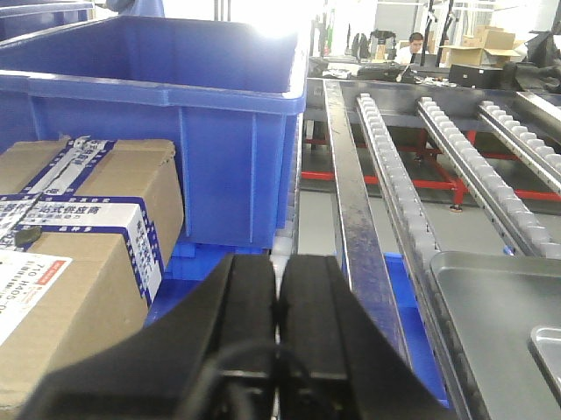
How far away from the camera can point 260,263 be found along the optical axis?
0.11 metres

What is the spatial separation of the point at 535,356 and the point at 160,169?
0.34 m

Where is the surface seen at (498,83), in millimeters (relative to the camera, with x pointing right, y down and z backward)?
(644, -302, -1229)

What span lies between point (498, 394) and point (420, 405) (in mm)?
318

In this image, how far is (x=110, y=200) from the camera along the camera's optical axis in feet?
0.98

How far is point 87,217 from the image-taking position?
0.30 m

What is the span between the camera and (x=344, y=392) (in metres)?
0.07

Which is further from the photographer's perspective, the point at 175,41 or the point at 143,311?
the point at 175,41

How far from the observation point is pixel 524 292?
0.43 meters

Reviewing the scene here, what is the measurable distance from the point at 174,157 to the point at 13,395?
0.23 m

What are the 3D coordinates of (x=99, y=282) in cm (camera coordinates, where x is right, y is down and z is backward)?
(-9.9, 5.3, -25.2)

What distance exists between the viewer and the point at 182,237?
440mm

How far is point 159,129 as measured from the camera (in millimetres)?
388

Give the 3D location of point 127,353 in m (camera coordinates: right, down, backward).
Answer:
(-0.022, 0.025, -0.068)

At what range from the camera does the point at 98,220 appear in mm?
294

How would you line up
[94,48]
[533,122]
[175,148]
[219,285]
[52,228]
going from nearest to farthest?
[219,285]
[52,228]
[175,148]
[94,48]
[533,122]

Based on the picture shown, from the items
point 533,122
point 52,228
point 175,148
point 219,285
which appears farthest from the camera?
point 533,122

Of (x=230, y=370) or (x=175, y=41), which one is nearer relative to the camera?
(x=230, y=370)

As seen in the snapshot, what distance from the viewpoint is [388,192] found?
0.65 metres

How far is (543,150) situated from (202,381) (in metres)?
0.92

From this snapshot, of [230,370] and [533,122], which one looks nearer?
[230,370]

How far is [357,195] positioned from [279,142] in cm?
21.1
